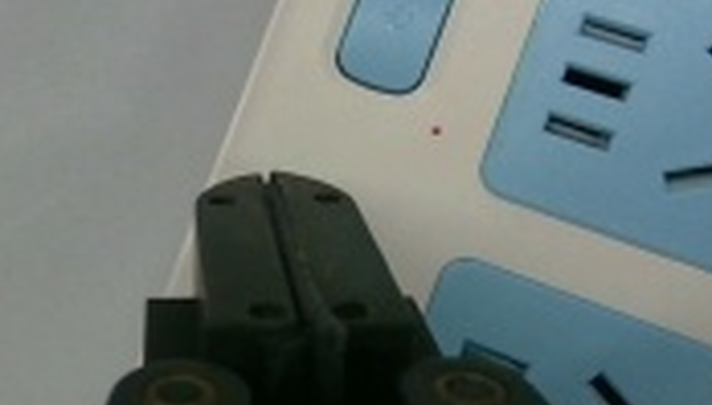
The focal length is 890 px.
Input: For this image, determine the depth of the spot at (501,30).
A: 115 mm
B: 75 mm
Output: A
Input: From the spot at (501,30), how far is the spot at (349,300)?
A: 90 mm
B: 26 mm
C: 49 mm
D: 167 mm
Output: C
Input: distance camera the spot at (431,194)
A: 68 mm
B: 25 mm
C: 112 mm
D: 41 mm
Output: C
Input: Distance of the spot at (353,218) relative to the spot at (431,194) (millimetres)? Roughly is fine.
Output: 10 mm
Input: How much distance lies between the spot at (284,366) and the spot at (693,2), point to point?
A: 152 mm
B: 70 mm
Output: B
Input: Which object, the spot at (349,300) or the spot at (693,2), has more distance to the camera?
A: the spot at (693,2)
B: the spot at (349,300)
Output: A
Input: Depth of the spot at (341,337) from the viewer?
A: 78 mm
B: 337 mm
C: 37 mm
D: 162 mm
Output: A
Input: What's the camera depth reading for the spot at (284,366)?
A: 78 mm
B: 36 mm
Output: A
